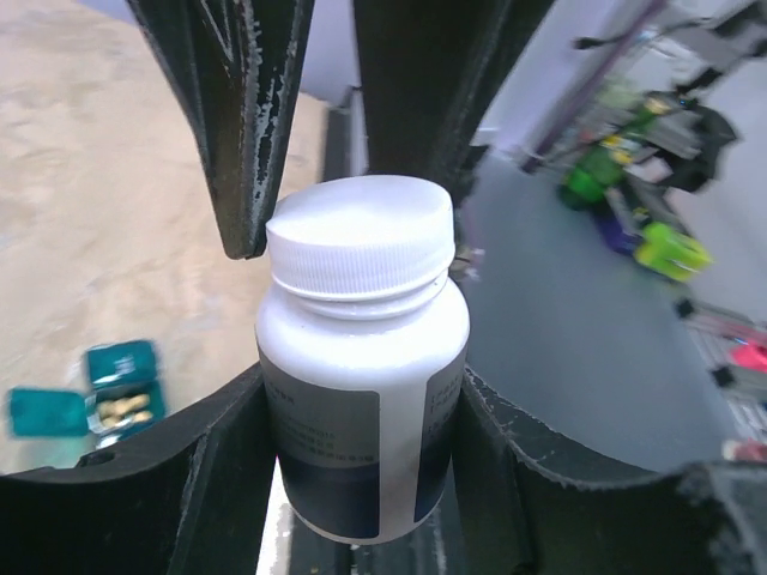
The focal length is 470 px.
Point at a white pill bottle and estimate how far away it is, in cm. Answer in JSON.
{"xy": [363, 324], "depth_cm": 9.1}
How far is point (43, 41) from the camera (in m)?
0.468
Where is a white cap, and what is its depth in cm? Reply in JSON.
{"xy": [357, 238], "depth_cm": 8.4}
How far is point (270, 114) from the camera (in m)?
0.080
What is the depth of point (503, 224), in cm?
62.4
